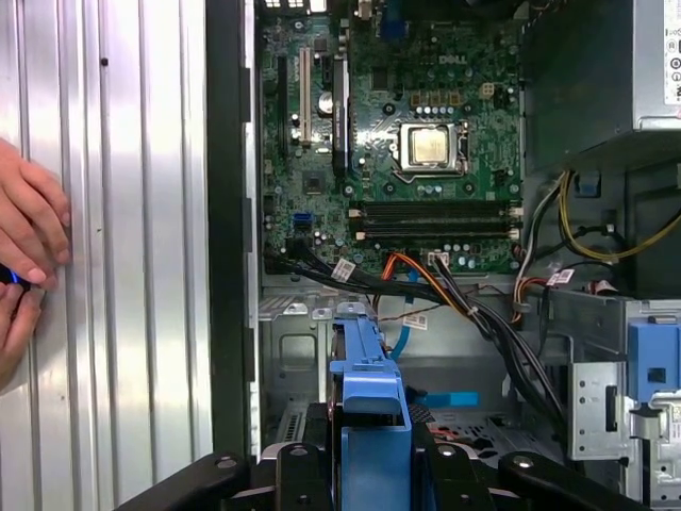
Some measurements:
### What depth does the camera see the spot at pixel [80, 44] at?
The spot at pixel [80, 44] sits about 41.5 cm away.

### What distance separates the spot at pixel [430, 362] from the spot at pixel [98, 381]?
They're about 33.3 cm apart.

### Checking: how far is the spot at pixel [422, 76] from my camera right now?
Roughly 39.7 cm from the viewpoint.

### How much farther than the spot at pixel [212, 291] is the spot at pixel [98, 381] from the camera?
17.7 cm farther.

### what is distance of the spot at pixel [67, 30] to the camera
It's 41.4 cm away.

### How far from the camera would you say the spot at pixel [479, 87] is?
It's 39.7 cm away.

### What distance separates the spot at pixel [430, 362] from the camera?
About 42.2 cm.

